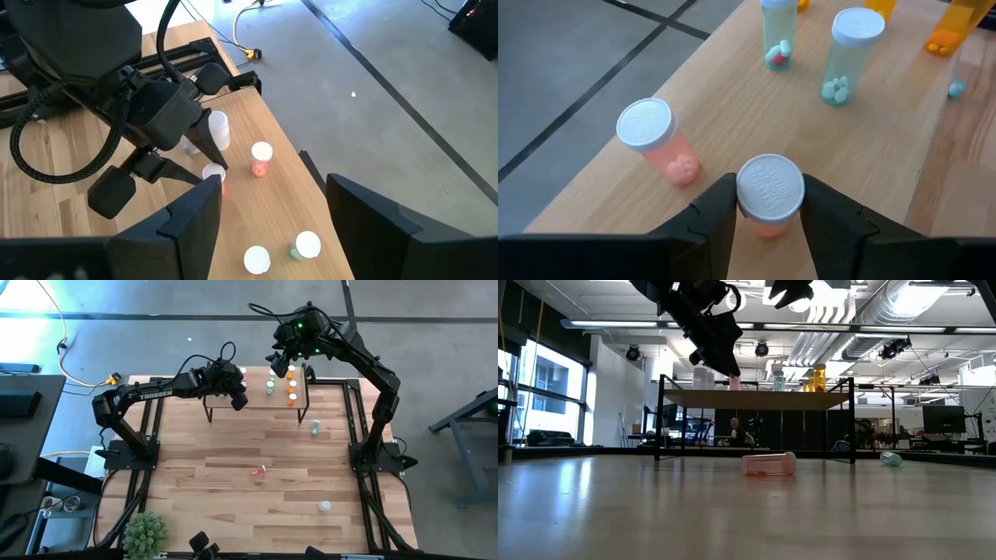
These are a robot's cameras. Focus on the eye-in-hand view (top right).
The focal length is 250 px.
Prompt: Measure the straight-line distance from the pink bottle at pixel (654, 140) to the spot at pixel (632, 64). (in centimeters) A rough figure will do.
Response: 178 centimeters

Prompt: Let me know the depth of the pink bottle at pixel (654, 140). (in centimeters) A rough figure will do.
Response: 11 centimeters

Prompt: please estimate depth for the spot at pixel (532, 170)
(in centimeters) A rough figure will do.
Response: 132 centimeters

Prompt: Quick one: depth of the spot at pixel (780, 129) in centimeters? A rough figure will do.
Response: 17 centimeters

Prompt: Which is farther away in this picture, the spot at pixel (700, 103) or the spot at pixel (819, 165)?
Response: the spot at pixel (700, 103)

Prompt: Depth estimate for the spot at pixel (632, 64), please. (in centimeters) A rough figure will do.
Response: 166 centimeters

